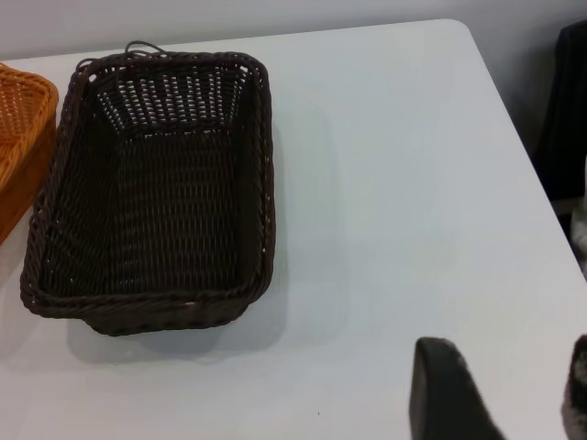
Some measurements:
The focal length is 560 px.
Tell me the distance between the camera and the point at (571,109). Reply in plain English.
Its depth is about 91.2 cm.
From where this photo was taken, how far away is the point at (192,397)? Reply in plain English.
Approximately 48.7 cm.
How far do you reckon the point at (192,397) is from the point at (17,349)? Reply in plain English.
~17.4 cm
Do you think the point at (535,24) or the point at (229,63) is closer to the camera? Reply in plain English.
It looks like the point at (229,63) is nearer.
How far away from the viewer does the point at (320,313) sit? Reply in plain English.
Looks like 52.5 cm.
